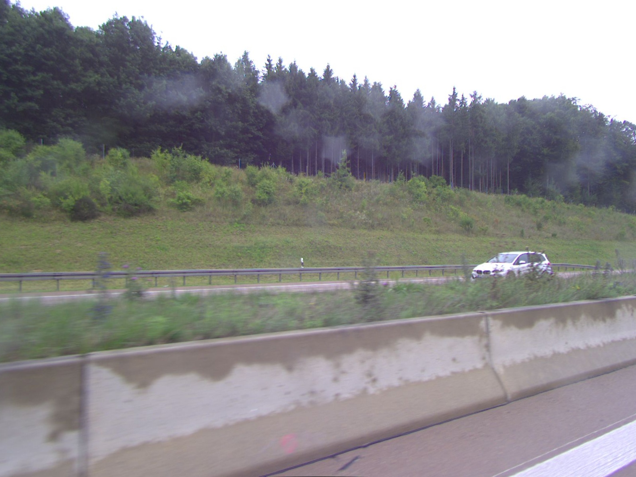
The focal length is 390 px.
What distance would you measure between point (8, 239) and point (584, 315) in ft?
90.7

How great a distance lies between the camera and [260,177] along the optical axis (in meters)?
39.1

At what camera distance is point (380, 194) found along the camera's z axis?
52.4m

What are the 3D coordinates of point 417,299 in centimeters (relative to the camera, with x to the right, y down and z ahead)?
(104, 62, 410)

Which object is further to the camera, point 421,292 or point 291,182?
point 291,182

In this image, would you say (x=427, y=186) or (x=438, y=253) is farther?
(x=427, y=186)

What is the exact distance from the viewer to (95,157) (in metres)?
36.9

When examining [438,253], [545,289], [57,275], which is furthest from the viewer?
[438,253]

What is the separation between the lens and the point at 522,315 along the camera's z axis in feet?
14.3

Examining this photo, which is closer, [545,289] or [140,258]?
[545,289]

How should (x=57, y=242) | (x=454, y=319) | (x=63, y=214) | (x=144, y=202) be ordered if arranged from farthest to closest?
(x=144, y=202) → (x=63, y=214) → (x=57, y=242) → (x=454, y=319)

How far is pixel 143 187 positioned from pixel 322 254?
52.2 ft

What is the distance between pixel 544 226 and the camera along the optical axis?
193 feet

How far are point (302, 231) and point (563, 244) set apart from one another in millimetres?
39264

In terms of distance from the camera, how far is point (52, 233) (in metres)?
24.3

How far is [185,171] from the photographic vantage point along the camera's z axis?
131ft

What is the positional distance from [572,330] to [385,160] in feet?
212

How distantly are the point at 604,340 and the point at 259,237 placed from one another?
27.2 metres

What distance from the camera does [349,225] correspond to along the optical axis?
129ft

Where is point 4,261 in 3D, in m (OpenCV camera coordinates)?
(-16.58, 1.17, 20.83)

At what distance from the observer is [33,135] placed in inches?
1574

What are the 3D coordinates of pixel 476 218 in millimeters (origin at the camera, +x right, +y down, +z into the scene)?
(21707, -2656, 53559)

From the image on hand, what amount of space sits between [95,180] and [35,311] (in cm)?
3103
